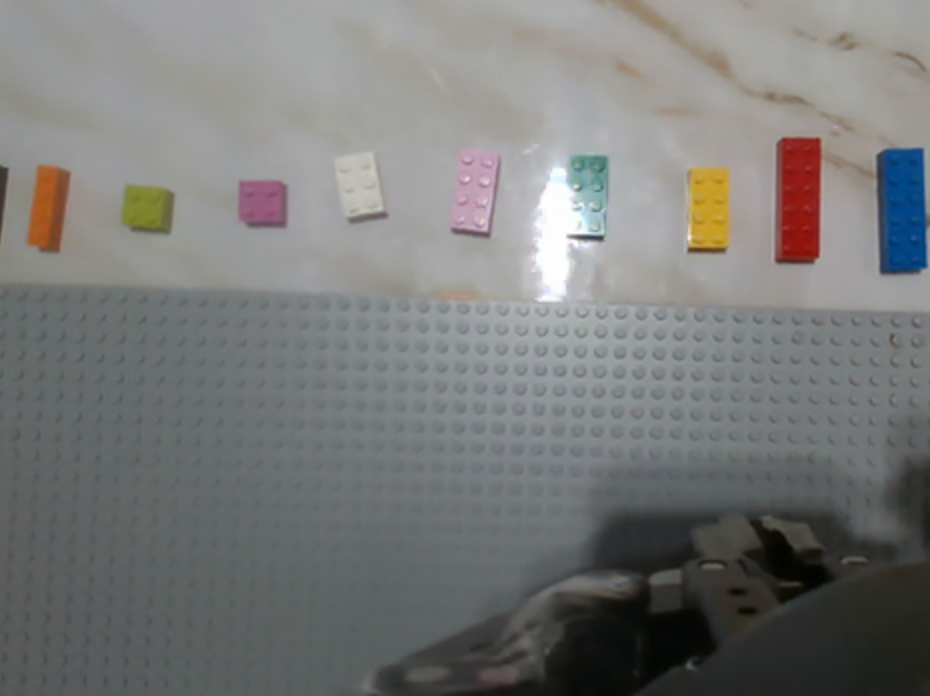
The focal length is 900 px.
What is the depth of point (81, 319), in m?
0.360
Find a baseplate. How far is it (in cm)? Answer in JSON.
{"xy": [305, 469], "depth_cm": 35.9}
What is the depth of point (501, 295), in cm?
36.6
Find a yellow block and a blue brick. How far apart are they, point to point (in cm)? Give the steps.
Yellow block: at (709, 179), depth ≈ 36.1 cm
Blue brick: at (899, 163), depth ≈ 36.2 cm
Gap across the image ≈ 7.6 cm
Depth gap = 36.2 - 36.1 = 0.1 cm
Straight-line distance = √(gap across the image² + depth gap²) = √(7.6² + 0.1²) = 7.6 cm
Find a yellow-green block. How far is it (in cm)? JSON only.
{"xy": [149, 199], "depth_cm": 35.6}
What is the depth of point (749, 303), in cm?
36.7
